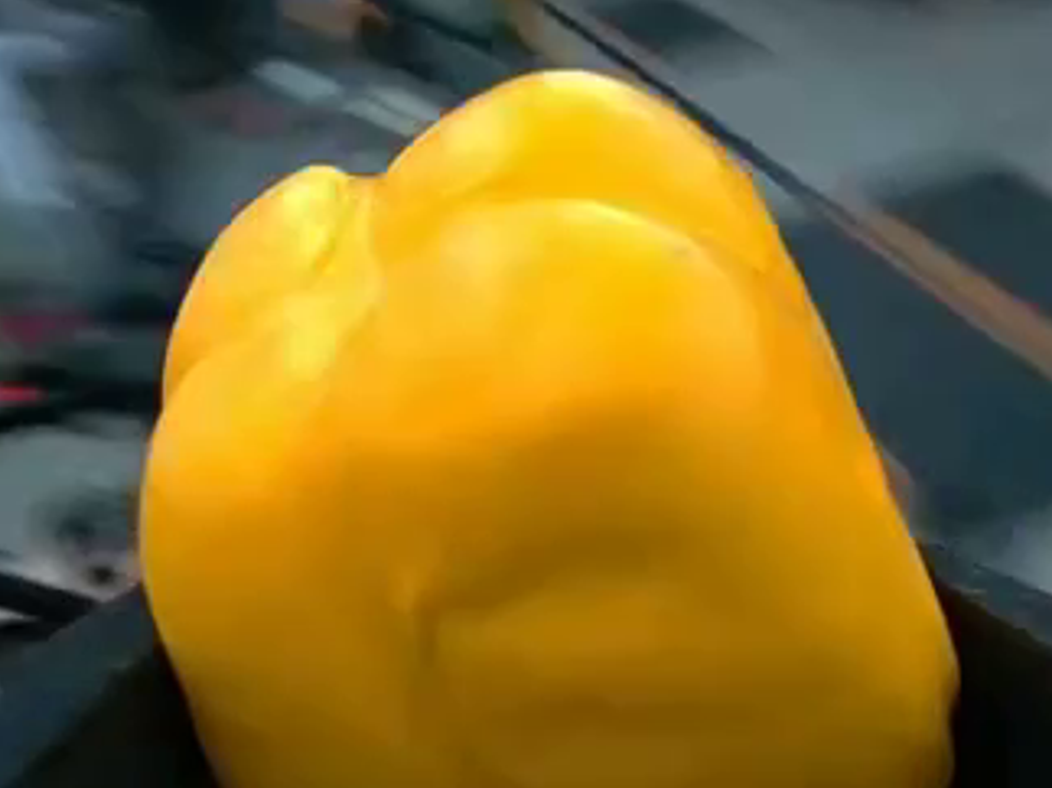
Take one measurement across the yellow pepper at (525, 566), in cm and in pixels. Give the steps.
True size ≈ 5.8 cm
Opposite edges: (195, 705), (861, 426)
Size in the image = √((861 − 195)² + (705 − 426)²) = 722 px
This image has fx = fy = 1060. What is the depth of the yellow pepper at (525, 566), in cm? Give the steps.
Depth = focal length × true size / size in the image = 1060 × 5.8 / 722 = 8.5 cm
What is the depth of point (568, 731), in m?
0.082
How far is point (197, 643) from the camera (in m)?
0.082
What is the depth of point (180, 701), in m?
0.084
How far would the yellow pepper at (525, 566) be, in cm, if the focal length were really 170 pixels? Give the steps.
Depth = focal length × true size / size in the image = 170 × 5.8 / 722 = 1.4 cm
